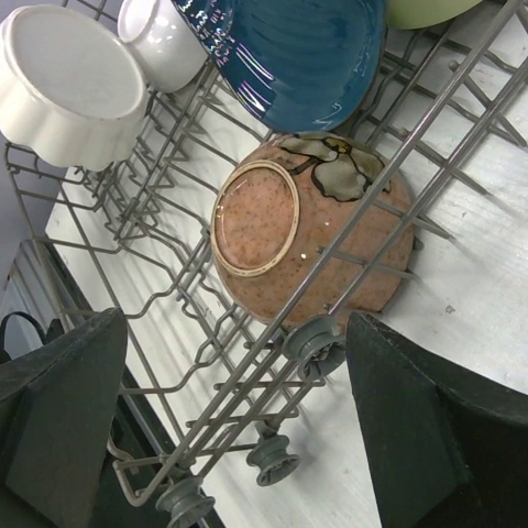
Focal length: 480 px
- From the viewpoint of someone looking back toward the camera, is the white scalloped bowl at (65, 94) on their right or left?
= right
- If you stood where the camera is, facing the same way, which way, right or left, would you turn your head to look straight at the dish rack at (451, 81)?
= right
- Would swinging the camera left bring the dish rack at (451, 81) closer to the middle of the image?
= no
